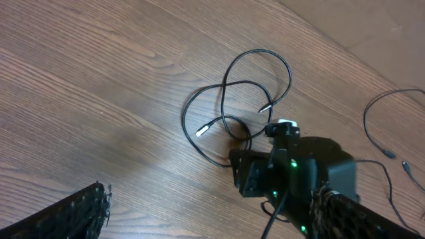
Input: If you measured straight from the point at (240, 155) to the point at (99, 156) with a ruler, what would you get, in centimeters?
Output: Close to 25.2 centimeters.
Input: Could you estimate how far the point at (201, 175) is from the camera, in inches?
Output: Approximately 17.1 inches.
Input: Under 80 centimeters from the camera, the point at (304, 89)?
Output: Yes.
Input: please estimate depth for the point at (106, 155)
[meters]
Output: 0.389 meters.
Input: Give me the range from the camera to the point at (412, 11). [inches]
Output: Approximately 15.3 inches.
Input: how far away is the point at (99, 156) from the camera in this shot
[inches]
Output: About 15.2 inches.
